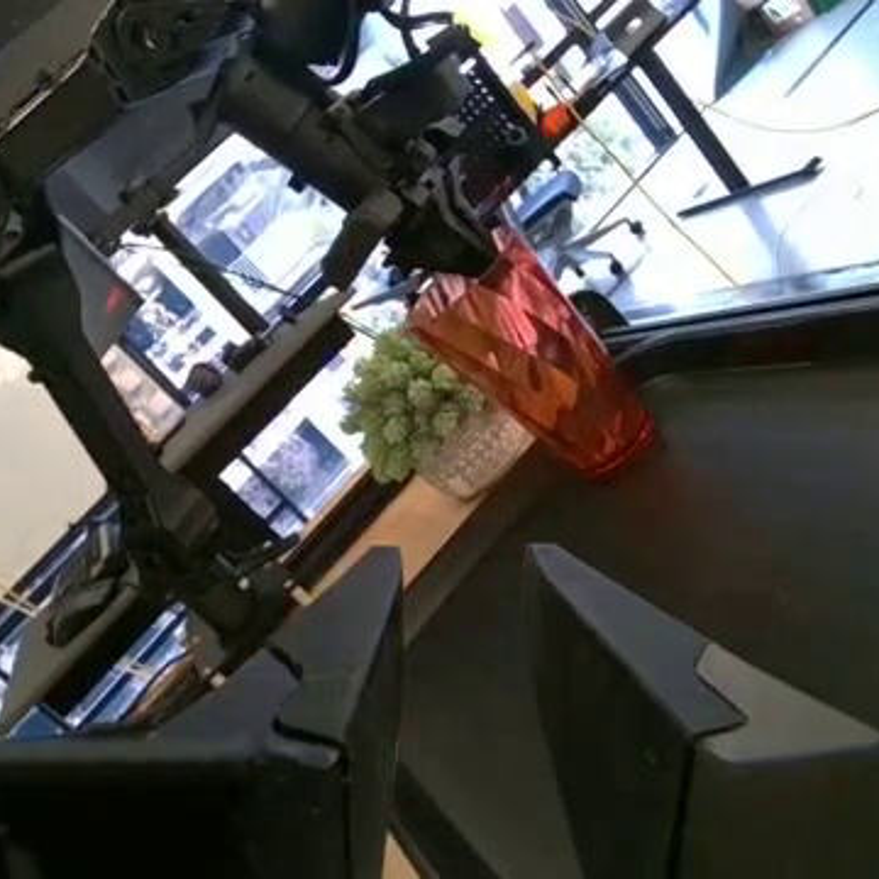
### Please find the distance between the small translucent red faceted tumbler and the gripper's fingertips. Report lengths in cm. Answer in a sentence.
The straight-line distance between the gripper tips and the small translucent red faceted tumbler is 37.8 cm.

